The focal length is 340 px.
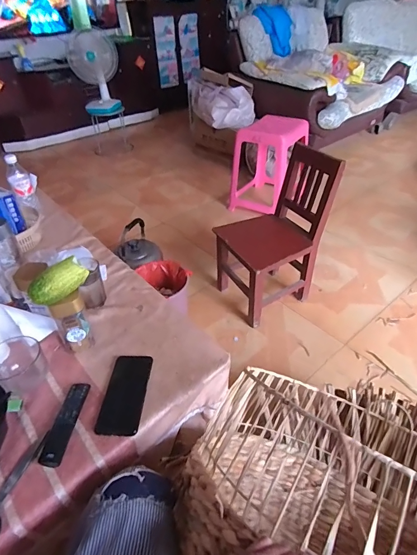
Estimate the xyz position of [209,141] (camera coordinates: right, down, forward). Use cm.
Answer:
(0.6, -98.8, 250.1)

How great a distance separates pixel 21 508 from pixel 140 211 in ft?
5.514

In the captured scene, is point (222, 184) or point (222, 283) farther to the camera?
point (222, 184)

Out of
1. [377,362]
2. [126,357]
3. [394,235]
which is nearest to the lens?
[126,357]

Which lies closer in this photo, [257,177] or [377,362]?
[377,362]

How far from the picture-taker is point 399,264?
1.537 metres

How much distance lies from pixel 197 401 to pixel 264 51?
2.438 meters

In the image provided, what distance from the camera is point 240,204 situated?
2.022 meters

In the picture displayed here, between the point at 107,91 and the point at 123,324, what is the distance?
93.60 inches

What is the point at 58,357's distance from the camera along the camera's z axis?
725 millimetres

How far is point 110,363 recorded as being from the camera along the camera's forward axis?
0.707 metres

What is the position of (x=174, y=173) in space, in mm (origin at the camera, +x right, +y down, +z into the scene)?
(-242, -733, 2424)

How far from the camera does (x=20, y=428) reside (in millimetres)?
607

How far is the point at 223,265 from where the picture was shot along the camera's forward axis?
4.453ft

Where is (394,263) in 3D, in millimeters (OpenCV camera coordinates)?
(837, -64, 1548)

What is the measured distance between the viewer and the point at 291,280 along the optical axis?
1.523m

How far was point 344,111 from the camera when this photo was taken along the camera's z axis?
220.8cm

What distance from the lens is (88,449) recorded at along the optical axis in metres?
0.575

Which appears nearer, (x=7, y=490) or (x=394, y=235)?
(x=7, y=490)

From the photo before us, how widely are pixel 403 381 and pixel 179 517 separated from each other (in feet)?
3.135

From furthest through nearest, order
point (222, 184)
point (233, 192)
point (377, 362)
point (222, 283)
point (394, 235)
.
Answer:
point (222, 184)
point (233, 192)
point (394, 235)
point (222, 283)
point (377, 362)

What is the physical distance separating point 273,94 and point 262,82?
0.330 feet

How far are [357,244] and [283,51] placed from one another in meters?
1.615
